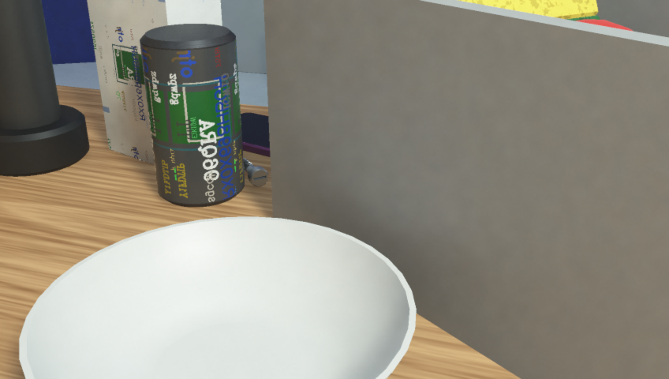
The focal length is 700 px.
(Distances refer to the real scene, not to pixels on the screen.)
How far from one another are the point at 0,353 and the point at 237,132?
22.0cm

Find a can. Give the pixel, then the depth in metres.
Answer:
(194, 113), 0.476 metres

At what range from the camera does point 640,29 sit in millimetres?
437

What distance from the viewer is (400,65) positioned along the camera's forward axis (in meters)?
0.346

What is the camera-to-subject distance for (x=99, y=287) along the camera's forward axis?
361mm

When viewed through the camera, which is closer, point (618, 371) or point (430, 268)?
point (618, 371)

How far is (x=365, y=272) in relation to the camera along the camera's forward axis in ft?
1.209

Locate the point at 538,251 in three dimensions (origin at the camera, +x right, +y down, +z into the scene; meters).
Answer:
(0.091, 0.028, 0.309)

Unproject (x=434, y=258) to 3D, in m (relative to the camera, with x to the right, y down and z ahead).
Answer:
(0.052, 0.036, 0.365)

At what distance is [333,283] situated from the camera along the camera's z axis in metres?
0.379

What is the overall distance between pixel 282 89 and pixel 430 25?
0.440 feet

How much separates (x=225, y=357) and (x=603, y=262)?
0.606 feet

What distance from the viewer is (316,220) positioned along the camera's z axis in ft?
1.452

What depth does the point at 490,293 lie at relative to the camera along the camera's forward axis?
34.0 centimetres

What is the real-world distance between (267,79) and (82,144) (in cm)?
22.6

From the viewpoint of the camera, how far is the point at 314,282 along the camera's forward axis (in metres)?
0.385

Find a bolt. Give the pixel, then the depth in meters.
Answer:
(256, 174), 0.536 meters

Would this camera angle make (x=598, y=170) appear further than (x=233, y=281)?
No

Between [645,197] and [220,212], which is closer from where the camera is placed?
[645,197]
